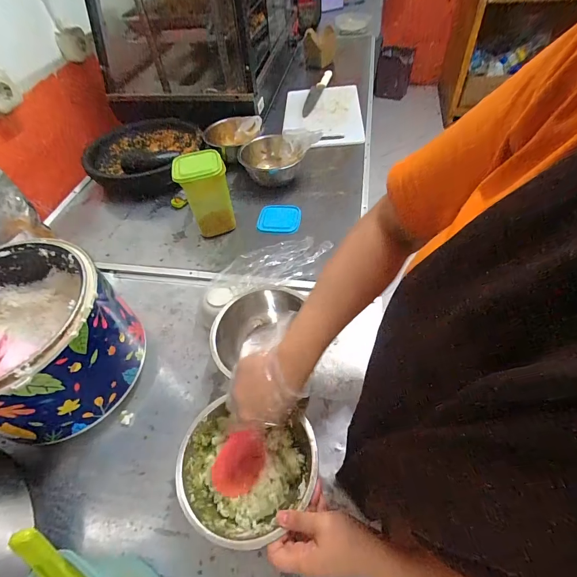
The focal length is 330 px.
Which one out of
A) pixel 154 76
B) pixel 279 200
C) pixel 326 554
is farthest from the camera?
pixel 154 76

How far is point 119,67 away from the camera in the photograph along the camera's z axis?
3.678 feet

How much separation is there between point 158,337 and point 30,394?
23.8 cm

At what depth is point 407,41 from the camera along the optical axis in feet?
7.408

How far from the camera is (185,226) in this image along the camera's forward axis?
793 millimetres

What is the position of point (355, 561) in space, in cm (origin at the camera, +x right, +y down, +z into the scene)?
(6.3, 25.6, 31.4)

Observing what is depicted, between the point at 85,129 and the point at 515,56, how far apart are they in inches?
95.96

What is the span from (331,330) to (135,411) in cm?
37.5

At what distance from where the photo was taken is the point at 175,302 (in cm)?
65.6

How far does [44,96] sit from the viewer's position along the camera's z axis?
3.444 feet

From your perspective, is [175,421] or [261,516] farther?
[175,421]

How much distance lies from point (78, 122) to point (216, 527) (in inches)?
53.94

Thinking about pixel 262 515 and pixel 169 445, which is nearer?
pixel 262 515

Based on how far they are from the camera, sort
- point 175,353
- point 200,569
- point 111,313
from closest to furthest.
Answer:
point 200,569
point 111,313
point 175,353

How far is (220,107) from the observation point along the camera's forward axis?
39.38 inches

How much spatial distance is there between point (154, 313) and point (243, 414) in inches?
13.81

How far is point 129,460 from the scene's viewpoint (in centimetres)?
49.7

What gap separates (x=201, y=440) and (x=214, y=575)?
15.3cm

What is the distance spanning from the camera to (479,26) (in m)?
1.858

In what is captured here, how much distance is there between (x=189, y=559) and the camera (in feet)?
1.371

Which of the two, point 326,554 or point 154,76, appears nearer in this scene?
point 326,554

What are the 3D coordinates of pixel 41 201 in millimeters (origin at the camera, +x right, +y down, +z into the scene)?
(-771, -270, 1043)

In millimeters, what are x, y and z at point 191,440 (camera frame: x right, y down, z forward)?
(-128, 201, 442)
